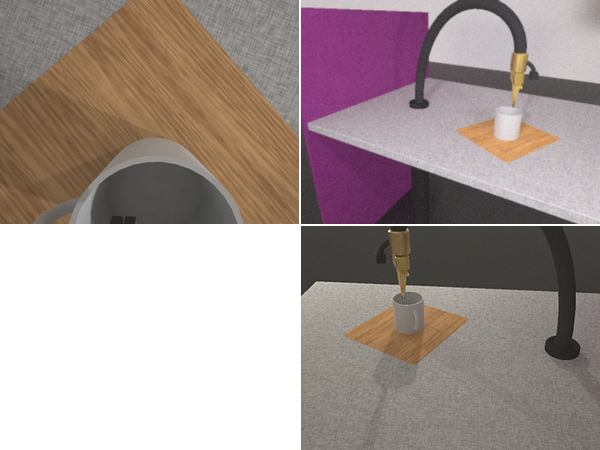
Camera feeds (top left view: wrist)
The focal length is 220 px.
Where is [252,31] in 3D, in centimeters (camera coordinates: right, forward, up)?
(9.4, 20.3, 7.3)

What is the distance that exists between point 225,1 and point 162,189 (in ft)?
0.590

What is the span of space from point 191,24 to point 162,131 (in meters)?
0.101

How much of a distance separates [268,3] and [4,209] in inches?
11.99

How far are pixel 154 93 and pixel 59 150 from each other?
0.100 meters

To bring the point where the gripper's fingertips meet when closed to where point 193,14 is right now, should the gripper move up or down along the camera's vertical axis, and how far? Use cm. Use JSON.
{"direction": "up", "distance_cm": 13.9}

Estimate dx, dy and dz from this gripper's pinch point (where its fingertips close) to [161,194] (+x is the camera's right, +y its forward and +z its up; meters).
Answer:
(0.022, 0.097, -0.023)

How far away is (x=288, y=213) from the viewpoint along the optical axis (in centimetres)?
20.0

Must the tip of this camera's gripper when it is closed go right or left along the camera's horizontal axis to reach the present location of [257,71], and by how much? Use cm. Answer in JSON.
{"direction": "right", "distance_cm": 10.9}

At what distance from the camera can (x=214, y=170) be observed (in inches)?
7.94

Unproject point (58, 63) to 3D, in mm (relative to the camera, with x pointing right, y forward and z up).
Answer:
(-83, 205, 45)

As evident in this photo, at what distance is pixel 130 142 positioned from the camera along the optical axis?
0.667ft

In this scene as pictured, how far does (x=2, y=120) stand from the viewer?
20.5cm

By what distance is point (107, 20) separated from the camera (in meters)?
0.205

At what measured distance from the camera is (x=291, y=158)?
201mm

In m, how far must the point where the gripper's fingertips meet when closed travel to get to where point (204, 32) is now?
0.171

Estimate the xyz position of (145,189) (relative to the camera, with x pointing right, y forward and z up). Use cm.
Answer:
(-0.4, 19.8, -6.8)

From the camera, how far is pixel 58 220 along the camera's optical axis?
203 mm

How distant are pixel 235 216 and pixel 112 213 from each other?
4.60 inches

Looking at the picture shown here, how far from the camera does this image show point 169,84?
0.668 feet

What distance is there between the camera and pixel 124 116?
0.668 ft

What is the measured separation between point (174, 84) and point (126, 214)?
124 millimetres
